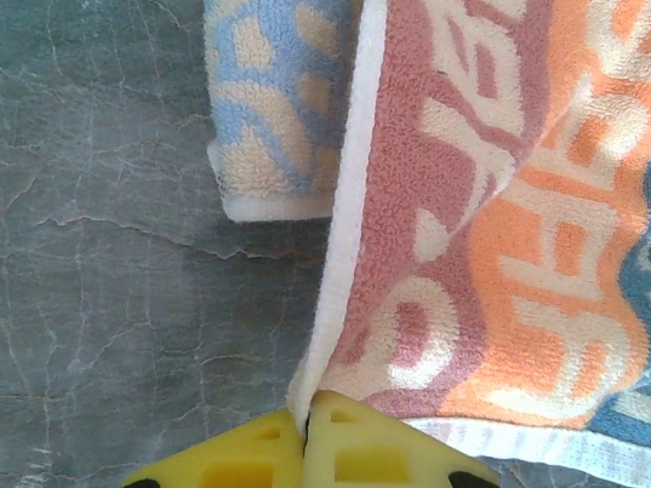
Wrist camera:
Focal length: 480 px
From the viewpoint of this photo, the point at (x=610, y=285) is sixteen centimetres away.
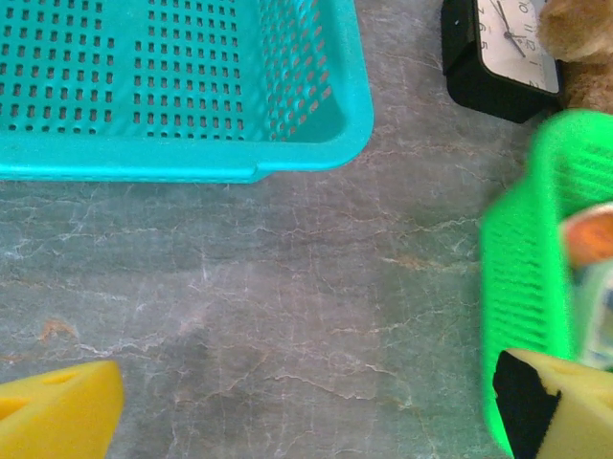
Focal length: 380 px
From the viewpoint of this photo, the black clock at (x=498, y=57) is thirty-five centimetres away.
